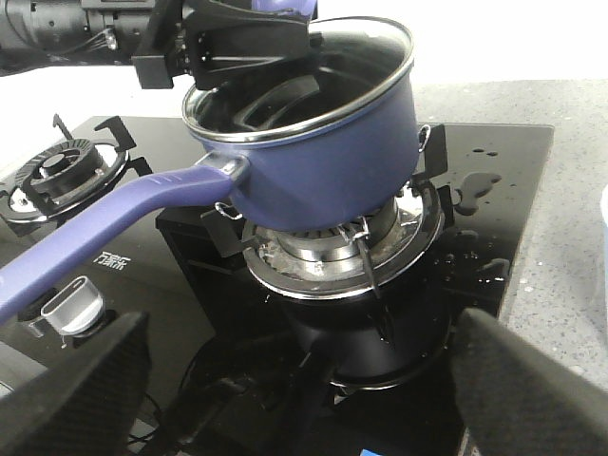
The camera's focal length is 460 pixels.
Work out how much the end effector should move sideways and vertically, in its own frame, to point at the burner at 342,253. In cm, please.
2.9 centimetres right / 7.8 centimetres down
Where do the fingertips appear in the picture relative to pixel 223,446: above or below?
above
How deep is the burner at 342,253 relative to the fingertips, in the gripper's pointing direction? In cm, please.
22.3 centimetres
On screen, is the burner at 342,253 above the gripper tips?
yes
